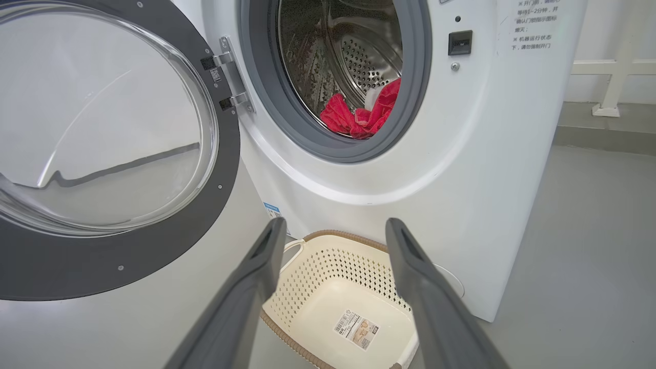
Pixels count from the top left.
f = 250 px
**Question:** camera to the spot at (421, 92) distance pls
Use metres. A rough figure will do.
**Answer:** 0.29 m

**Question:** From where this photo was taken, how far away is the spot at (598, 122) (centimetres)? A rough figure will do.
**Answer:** 72 cm

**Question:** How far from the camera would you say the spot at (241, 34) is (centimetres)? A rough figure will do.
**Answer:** 41 cm

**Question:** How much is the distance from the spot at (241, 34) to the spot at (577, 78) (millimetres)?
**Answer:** 1015 mm

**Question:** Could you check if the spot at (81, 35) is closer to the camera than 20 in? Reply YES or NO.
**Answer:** YES

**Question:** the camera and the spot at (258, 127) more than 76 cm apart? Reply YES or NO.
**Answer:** NO

